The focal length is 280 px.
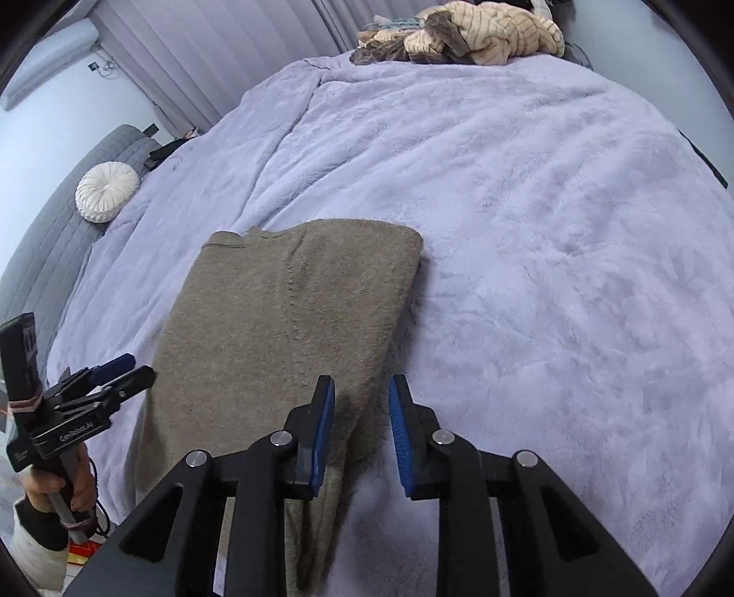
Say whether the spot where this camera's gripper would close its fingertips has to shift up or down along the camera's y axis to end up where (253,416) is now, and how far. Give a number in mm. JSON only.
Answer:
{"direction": "down", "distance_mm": 26}

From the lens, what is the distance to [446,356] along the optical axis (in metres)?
0.152

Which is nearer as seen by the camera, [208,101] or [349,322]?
[349,322]

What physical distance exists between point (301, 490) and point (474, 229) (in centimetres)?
19.4

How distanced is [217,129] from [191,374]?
1.090 meters

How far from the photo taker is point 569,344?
0.124 metres

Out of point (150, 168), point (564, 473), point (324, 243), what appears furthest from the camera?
point (150, 168)

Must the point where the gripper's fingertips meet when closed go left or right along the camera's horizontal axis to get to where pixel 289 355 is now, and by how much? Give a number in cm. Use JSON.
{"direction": "left", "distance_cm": 4.3}

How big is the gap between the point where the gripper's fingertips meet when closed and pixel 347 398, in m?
0.012

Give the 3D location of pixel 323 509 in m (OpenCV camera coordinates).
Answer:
(-0.018, 0.098, 0.114)

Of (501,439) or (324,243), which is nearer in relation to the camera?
(501,439)

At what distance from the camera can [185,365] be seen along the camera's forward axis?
7.39 inches

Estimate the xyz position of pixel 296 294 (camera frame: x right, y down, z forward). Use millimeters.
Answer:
(-41, -12, 182)

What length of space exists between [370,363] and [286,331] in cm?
6.1

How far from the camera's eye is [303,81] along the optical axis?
743mm

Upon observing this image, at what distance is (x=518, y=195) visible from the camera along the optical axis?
186 mm

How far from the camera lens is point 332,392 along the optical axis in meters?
0.112

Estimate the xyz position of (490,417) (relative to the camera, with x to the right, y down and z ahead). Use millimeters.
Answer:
(66, 53, 124)

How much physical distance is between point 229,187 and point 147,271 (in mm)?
215

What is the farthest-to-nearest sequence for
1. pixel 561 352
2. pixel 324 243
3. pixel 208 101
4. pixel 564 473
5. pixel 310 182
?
pixel 208 101 > pixel 310 182 > pixel 324 243 > pixel 561 352 > pixel 564 473

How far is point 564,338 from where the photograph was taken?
127 mm

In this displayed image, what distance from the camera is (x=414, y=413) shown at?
91mm

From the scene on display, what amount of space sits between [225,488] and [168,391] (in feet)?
0.543

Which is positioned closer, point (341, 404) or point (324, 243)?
point (341, 404)

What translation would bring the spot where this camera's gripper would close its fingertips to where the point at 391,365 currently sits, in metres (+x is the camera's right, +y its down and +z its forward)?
(0.018, -0.005, 0.034)

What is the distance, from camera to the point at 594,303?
127 mm

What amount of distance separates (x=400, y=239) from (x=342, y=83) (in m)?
0.605
